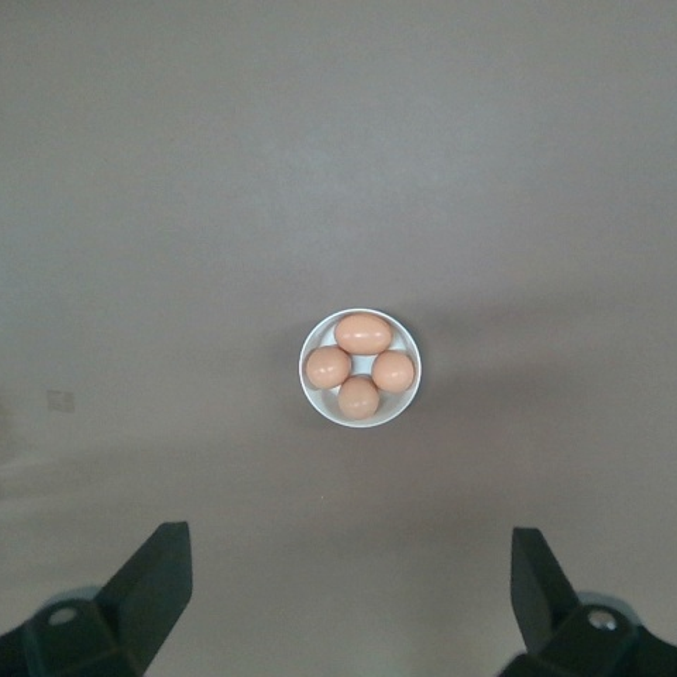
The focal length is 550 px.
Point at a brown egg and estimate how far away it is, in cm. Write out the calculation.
Position in the image: (358, 398)
Endpoints: (358, 377), (358, 419)
Size in the image = 419 - 377 = 42 px
Real size ≈ 4.1 cm
Depth = focal length * real size / size in the image = 550 * 4.1 / 42 = 53.7 cm
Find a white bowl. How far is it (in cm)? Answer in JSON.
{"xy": [325, 401], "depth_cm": 54.8}
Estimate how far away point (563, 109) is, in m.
0.528
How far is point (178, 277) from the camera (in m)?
0.564
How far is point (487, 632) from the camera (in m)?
0.628
